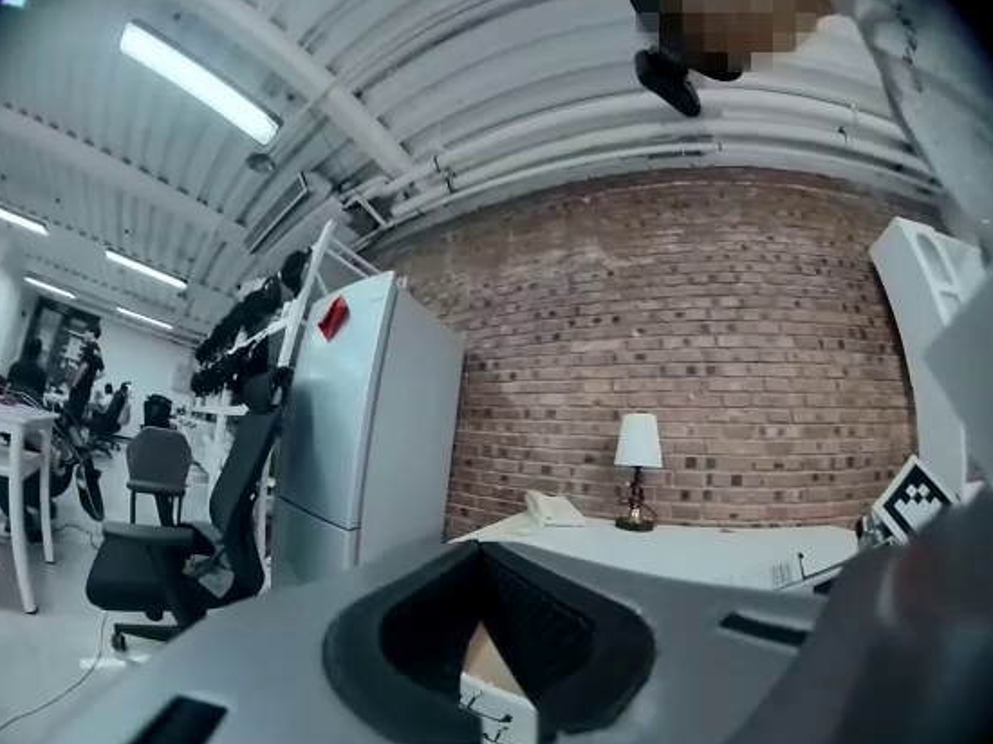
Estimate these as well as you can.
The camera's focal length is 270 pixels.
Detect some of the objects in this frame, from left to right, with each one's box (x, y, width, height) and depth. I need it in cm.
- silver refrigerator: [273, 273, 191, 314]; 77.8 cm
- white table lamp: [616, 414, 47, 119]; 78.1 cm

